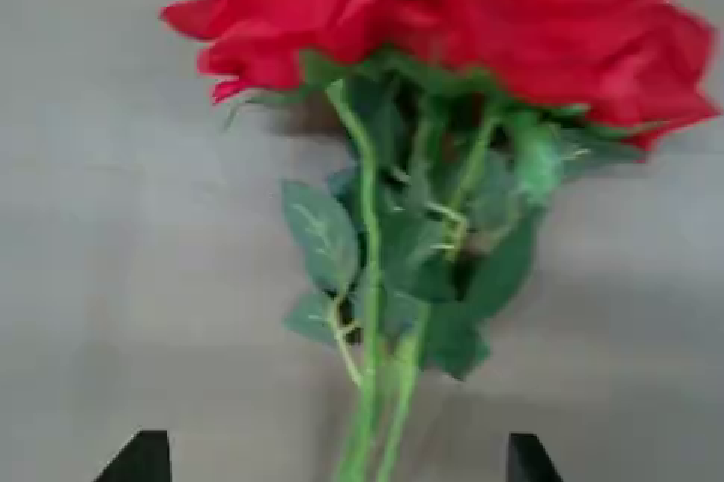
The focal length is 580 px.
Q1. The roses located at 462,2 are on the left or the right of the end effector?
A1. Right.

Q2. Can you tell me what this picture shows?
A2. It shows a bunch of red roses with green stems and leaves on a plain greyish surface, with two dark gripper tips at the bottom edge.

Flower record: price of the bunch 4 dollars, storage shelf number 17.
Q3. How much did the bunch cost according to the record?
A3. 4 dollars

Q4. Which direction along the image's vertical axis must the gripper shift to point at the roses located at 462,2?
A4. Up.

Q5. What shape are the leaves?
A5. The leaves are oval with pointed tips.

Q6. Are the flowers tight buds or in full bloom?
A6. The flowers are in full bloom.

